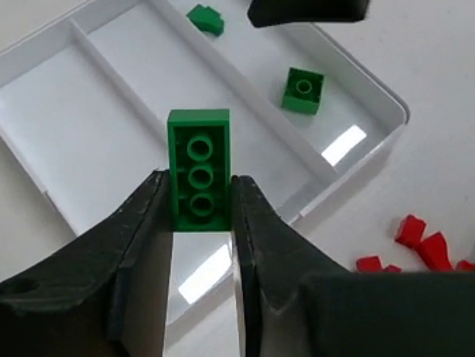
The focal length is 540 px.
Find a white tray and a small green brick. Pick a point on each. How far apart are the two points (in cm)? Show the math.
White tray: at (78, 97), depth ≈ 47.0 cm
Small green brick: at (303, 90), depth ≈ 46.8 cm
Difference across the image ≈ 19.8 cm
Depth difference = 47.0 - 46.8 = 0.2 cm
Distance = √(difference across the image² + depth difference²) = √(19.8² + 0.2²) = 19.8 cm
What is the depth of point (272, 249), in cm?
9.0
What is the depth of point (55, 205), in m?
0.407
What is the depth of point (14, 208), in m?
0.425
